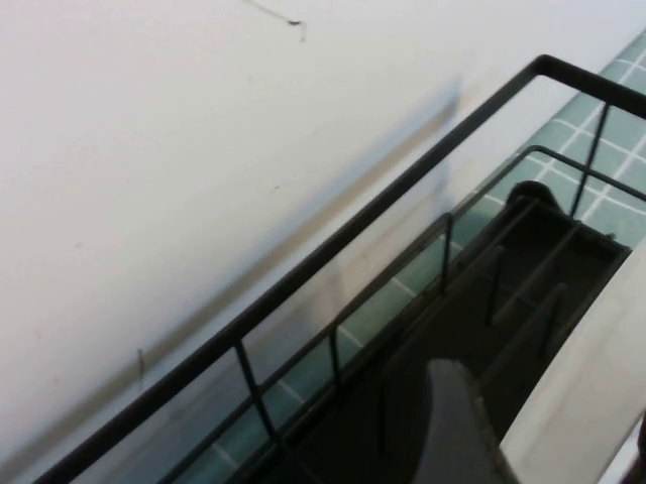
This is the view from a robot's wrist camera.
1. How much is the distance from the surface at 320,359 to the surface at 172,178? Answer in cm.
18.1 cm
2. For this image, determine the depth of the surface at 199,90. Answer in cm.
17.9 cm
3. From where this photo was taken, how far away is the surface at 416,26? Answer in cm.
24.3 cm
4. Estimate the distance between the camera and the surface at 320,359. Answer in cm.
34.4 cm
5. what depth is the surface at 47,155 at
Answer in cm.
15.5 cm
